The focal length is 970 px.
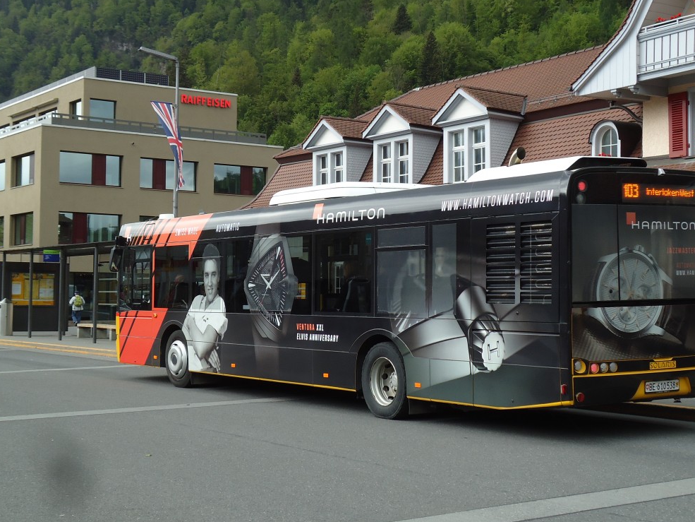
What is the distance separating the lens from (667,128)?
2218 cm

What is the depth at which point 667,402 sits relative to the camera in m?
12.9

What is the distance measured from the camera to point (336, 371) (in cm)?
1305

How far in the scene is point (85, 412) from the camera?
511 inches

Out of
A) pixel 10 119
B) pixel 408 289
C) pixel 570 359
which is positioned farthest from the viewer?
pixel 10 119

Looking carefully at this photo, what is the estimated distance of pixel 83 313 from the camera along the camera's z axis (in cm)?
4881

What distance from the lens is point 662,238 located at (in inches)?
419

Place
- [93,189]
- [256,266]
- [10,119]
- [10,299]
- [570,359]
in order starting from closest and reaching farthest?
[570,359] → [256,266] → [10,299] → [93,189] → [10,119]

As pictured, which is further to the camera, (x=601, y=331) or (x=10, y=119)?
(x=10, y=119)

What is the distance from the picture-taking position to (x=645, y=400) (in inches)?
409

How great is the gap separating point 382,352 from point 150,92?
173ft

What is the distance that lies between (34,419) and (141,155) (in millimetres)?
45778

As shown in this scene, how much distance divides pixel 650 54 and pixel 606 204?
12690 millimetres

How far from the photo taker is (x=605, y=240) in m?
10.2

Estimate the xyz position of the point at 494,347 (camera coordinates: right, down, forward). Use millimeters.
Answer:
(1635, 954, 10699)

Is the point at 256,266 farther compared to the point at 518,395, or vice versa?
the point at 256,266

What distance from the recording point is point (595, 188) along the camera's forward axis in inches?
404

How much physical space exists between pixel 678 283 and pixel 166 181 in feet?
162

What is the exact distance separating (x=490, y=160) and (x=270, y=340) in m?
14.0

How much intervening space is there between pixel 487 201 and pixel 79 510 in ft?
19.1

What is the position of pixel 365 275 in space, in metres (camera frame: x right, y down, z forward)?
(0.24, 0.19, 12.66)

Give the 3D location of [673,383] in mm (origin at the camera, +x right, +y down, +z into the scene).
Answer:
(3590, 1352, 10589)

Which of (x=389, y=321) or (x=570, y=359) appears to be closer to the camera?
(x=570, y=359)
